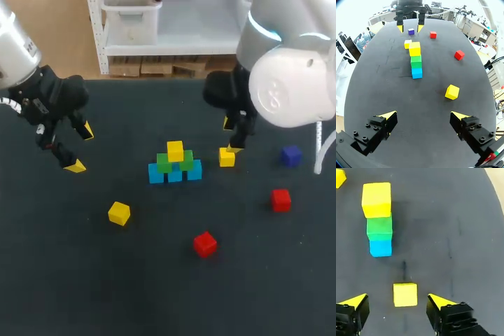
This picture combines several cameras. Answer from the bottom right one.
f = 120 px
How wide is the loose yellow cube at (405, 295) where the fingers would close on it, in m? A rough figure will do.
0.03 metres
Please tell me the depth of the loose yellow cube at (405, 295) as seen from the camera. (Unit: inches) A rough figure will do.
6 inches
